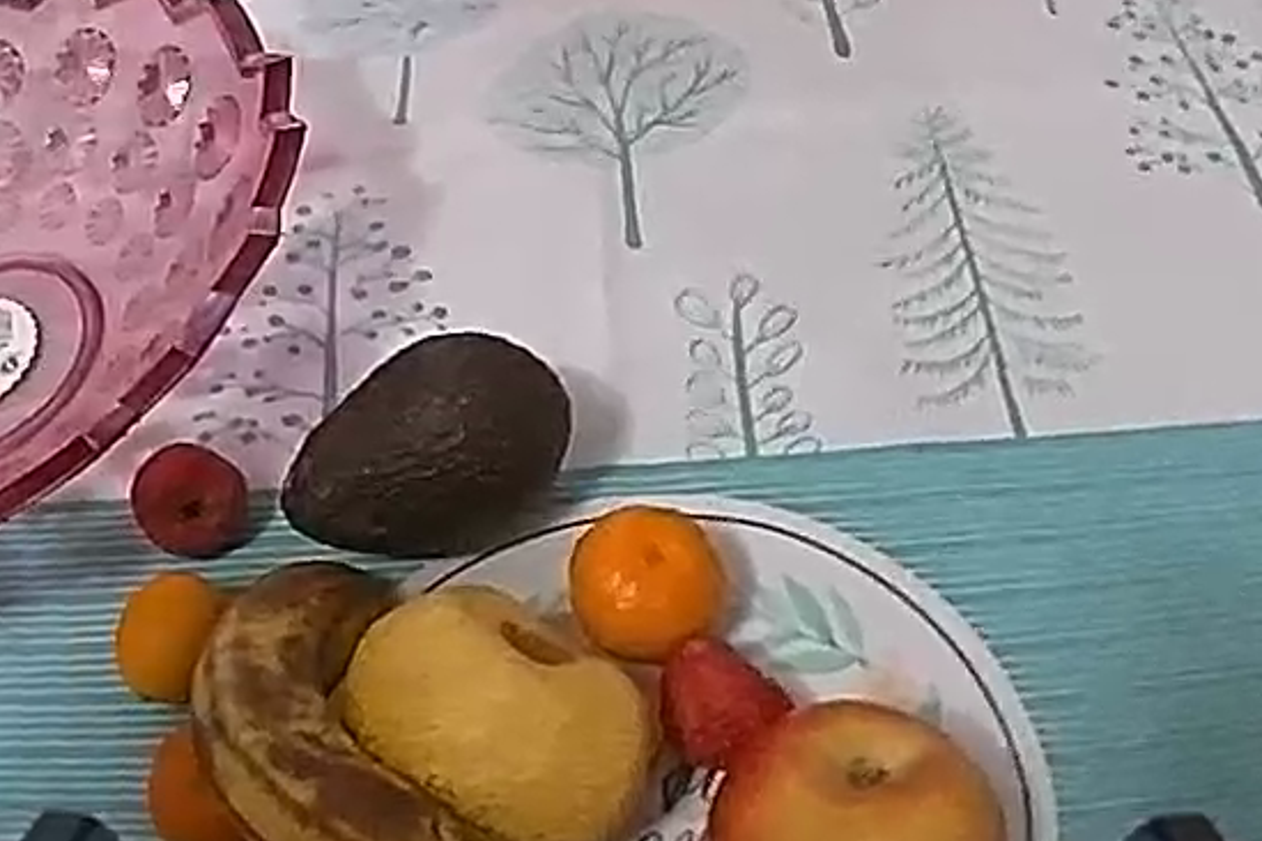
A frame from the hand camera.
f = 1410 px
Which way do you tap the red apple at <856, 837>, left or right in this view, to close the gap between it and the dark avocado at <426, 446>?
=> left
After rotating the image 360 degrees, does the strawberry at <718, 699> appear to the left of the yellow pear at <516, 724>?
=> no
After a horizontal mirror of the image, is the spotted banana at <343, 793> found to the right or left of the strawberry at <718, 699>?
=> right
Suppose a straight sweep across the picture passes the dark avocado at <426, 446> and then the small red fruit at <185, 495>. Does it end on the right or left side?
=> left
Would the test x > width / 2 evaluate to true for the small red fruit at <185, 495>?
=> no
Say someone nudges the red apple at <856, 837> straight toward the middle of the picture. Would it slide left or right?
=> left
